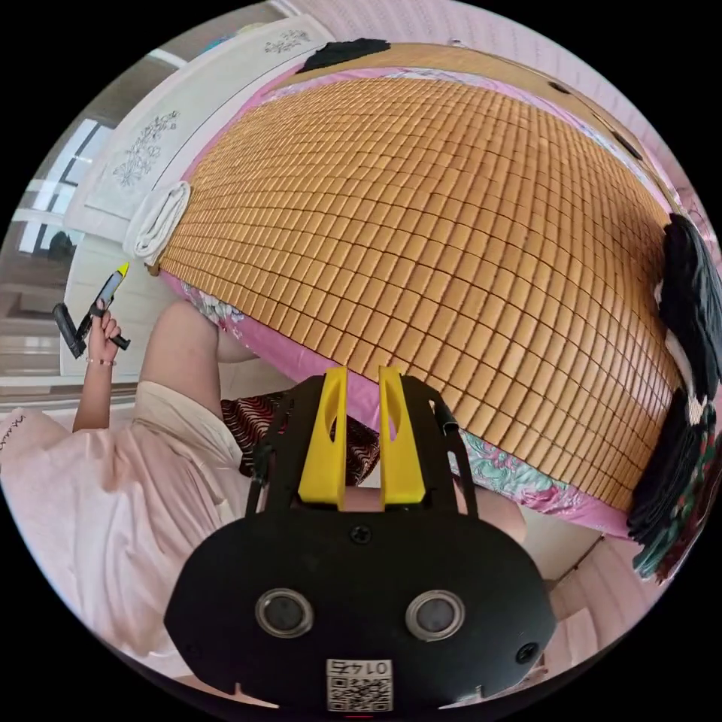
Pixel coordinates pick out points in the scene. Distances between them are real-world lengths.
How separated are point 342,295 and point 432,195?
21.0 centimetres

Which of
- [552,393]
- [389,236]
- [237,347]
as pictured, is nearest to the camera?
[552,393]

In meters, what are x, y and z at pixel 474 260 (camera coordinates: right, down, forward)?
(0.145, -0.141, 0.231)

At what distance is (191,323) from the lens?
39.1 cm

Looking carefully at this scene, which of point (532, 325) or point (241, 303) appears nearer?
point (532, 325)

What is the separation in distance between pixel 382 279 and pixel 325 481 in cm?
26.1

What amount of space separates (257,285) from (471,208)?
368mm

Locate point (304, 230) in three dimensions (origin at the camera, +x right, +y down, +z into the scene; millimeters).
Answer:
(-96, -232, 302)

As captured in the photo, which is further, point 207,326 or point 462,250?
point 207,326

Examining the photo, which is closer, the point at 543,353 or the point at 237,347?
the point at 543,353

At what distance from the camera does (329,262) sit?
0.290m

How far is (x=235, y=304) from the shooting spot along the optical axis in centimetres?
35.3

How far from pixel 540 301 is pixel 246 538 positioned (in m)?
0.334

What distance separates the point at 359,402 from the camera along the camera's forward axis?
29.7 centimetres

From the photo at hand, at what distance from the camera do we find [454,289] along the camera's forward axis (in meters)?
0.240

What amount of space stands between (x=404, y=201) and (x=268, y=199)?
285mm

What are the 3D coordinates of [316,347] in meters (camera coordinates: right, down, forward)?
(-0.067, -0.033, 0.301)

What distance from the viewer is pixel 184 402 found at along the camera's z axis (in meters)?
0.296

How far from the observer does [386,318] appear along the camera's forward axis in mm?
268

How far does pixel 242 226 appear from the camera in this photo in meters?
0.347

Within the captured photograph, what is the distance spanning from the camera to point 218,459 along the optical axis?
0.284 m

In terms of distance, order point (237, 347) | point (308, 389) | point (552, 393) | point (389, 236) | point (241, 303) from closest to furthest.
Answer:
point (308, 389)
point (552, 393)
point (389, 236)
point (241, 303)
point (237, 347)

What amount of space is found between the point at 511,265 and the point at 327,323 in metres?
0.265
